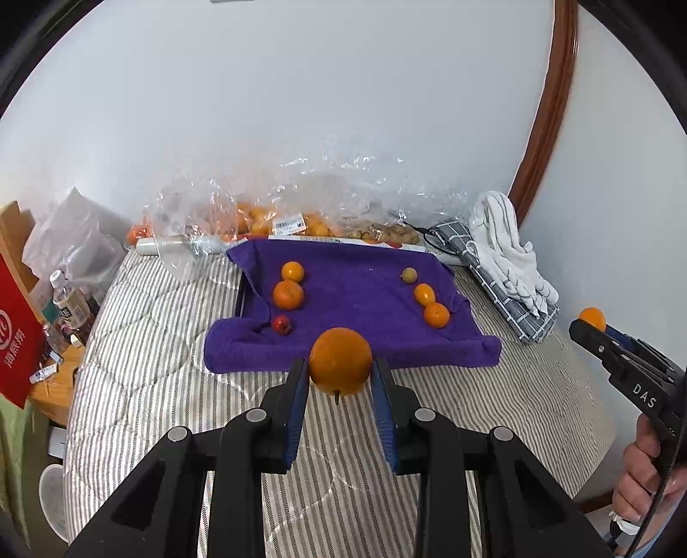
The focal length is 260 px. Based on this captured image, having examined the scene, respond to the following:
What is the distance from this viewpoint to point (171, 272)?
35.8 centimetres

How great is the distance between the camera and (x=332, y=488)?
0.662 feet

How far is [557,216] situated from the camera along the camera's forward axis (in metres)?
0.506

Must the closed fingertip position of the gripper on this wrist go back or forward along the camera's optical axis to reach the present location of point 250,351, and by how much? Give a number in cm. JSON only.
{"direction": "forward", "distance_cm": 12.8}

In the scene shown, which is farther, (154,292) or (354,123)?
(354,123)

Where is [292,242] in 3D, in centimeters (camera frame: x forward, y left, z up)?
(40.7, 7.4, 8.7)

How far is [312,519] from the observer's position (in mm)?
176

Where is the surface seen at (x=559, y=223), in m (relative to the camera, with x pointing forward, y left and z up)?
(0.502, -0.588, 0.199)

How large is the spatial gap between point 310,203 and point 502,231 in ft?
1.248

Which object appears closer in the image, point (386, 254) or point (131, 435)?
point (131, 435)

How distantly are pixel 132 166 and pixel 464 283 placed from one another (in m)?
0.730

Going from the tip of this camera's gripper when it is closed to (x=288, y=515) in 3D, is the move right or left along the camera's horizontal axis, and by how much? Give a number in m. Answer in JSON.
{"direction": "left", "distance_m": 0.046}

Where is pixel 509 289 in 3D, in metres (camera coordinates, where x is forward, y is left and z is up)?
(0.423, -0.320, 0.017)

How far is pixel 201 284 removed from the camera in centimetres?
35.4

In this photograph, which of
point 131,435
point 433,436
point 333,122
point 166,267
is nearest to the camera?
point 433,436

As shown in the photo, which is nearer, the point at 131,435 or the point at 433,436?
the point at 433,436

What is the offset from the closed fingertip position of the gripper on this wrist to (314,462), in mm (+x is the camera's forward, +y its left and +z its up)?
(88, 24, -125)

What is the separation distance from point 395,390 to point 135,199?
2.053 ft

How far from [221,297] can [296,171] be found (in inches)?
10.66

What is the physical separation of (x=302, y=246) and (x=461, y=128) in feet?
1.522

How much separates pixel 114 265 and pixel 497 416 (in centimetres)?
74.9

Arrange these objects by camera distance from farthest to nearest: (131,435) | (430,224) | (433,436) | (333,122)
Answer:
(430,224)
(333,122)
(131,435)
(433,436)

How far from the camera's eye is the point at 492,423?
10.73 inches

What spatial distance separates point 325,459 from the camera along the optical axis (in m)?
0.223

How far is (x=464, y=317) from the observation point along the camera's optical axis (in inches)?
14.38

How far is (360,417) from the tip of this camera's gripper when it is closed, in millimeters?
165

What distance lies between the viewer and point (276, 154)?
0.439 metres
